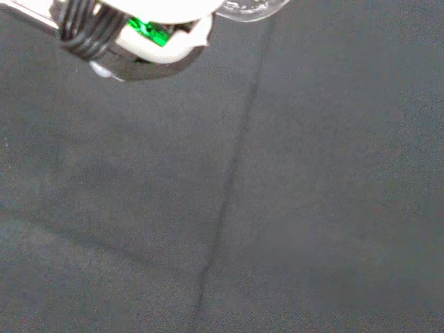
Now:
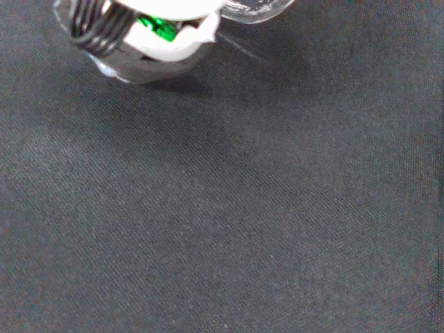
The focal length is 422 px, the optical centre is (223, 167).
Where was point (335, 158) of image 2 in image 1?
[166, 246]
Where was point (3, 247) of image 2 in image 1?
[15, 279]
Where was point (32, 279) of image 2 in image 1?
[27, 294]
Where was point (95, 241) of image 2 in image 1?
[55, 279]
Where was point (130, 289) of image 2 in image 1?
[68, 300]
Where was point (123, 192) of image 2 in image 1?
[69, 257]
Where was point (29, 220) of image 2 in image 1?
[26, 268]
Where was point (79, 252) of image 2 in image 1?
[47, 283]
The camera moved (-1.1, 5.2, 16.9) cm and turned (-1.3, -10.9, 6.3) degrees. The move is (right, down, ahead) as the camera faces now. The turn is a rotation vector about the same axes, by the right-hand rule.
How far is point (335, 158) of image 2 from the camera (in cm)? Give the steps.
Match in image 1: (166, 246)
Lens distortion: small
Corrected for the turn = (166, 246) rotated by (1.3, 10.9, -6.3) degrees = (255, 237)
Shift in x = 255 - 335 = -80 px
Pixels from centre = 255 - 223 = 32 px
Depth = (focal length * move right - pixels from centre * move ahead) / shift = (422 * (-1.1) - 32 * 16.9) / (-80) = (-464.2 - 540.8) / (-80) = -1005 / (-80) = 12.6 cm
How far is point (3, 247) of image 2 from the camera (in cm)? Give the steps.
Match in image 1: (15, 279)
Lens distortion: small
Corrected for the turn = (15, 279) rotated by (1.3, 10.9, -6.3) degrees = (120, 278)
Shift in x = 120 - 3 = 117 px
Pixels from centre = 120 - 223 = -103 px
Depth = (focal length * move right - pixels from centre * move ahead) / shift = (422 * (-1.1) - (-103) * 16.9) / 117 = (-464.2 - (-1740.7)) / 117 = 1276.5 / 117 = 10.9 cm
